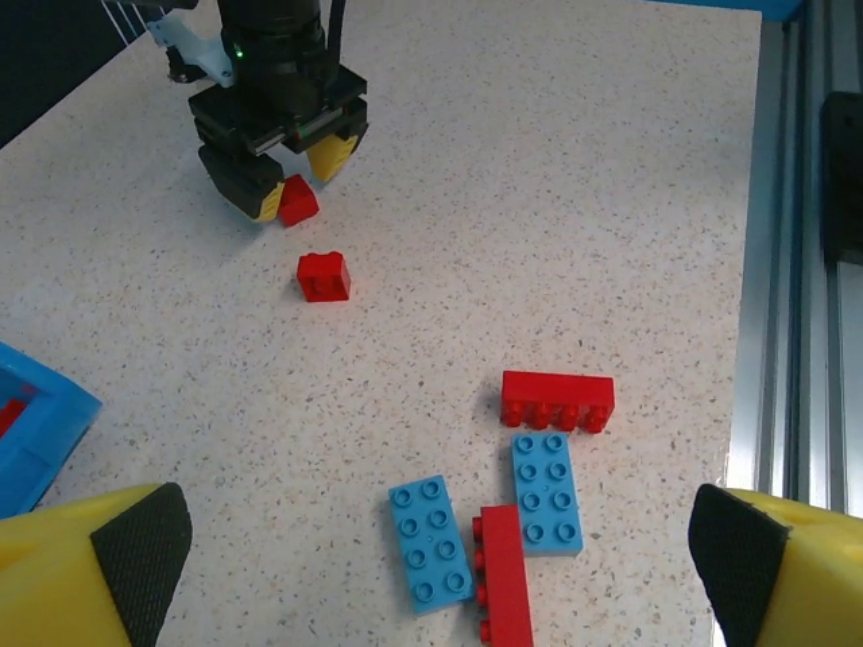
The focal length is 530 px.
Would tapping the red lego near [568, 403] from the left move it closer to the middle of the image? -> No.
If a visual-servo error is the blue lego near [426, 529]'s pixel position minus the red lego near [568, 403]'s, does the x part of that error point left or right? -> Left.
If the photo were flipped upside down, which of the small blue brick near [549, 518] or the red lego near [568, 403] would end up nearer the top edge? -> The small blue brick.
